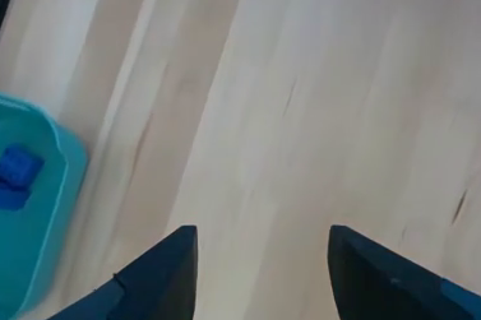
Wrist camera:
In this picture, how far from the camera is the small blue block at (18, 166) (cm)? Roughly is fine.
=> around 39cm
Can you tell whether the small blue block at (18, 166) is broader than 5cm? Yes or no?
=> no
